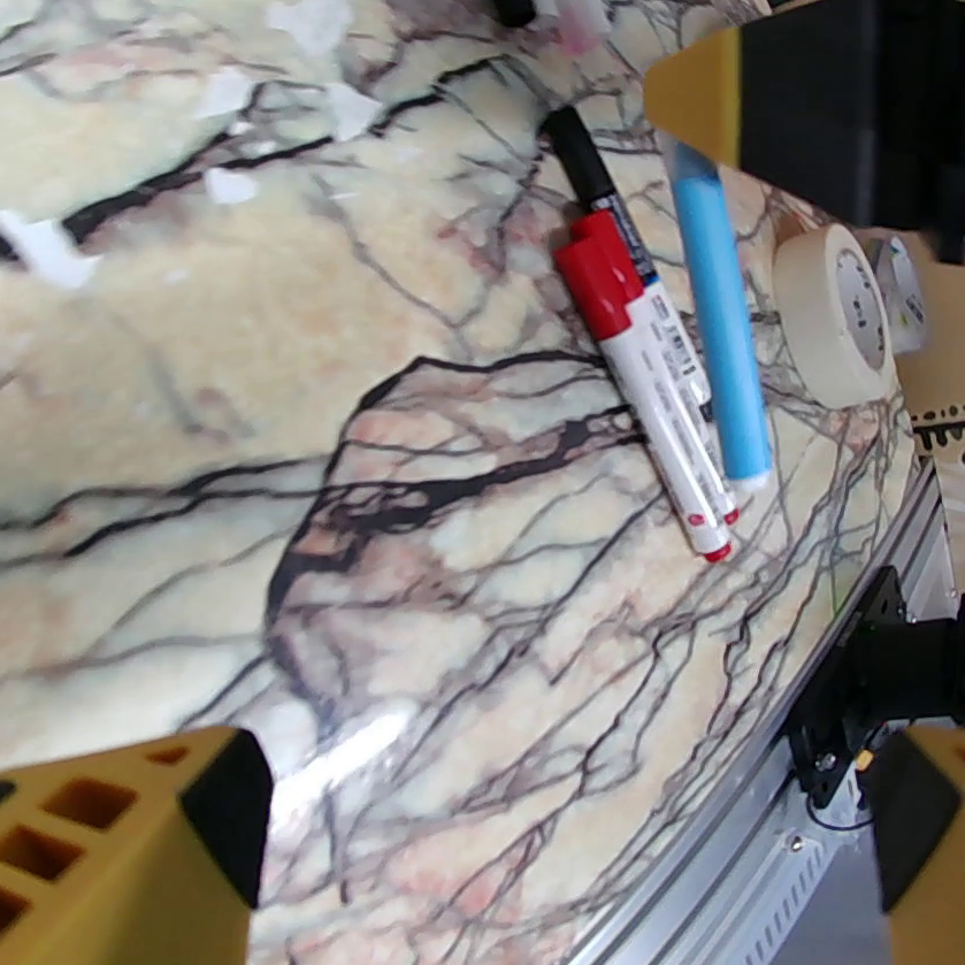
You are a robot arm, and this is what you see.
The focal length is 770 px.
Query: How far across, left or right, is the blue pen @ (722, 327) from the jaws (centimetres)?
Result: Right: 5.4 centimetres.
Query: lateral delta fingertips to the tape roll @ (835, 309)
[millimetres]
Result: Right: 170 millimetres.
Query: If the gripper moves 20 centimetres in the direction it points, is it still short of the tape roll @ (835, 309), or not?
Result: Yep.
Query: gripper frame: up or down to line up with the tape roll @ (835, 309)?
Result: Down.
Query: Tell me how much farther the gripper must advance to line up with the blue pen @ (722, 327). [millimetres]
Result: 140 millimetres.
